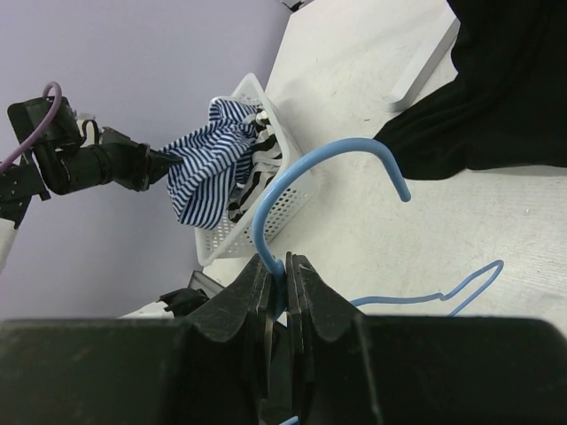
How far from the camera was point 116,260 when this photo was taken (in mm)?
760

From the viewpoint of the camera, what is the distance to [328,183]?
0.568m

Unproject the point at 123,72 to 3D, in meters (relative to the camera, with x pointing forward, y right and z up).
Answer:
(0.730, -0.334, 0.294)

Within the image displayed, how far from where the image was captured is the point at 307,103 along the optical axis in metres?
0.700

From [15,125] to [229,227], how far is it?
381 mm

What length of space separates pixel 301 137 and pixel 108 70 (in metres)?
0.426

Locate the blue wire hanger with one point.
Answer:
(353, 143)

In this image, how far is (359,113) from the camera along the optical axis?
56.4 centimetres

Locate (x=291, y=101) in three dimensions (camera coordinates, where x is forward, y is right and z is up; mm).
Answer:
(755, 22, 238)

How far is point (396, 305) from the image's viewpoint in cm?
40.1

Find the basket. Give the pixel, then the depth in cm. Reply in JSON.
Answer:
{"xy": [232, 241], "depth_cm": 56.2}

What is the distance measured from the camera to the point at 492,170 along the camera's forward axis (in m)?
0.364

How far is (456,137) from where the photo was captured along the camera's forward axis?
37.9 centimetres

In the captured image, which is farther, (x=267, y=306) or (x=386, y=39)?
(x=386, y=39)

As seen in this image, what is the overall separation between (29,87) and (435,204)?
72.8 cm

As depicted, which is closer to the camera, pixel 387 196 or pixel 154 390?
pixel 154 390

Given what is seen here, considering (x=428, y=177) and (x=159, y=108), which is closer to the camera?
(x=428, y=177)

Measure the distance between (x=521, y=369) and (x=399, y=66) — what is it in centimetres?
57.0

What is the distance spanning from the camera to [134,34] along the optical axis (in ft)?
2.410
